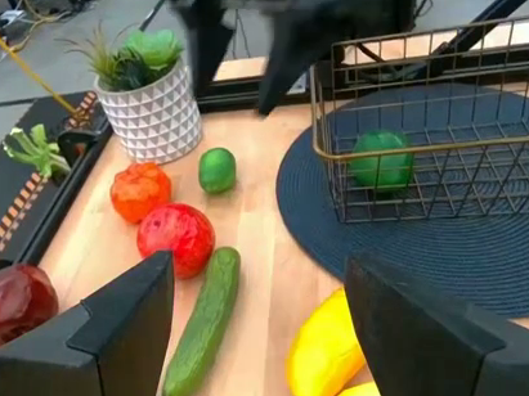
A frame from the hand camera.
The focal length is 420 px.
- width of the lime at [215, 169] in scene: 4.5 cm
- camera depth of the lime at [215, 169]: 52.2 cm
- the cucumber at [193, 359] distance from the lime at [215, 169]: 24.3 cm
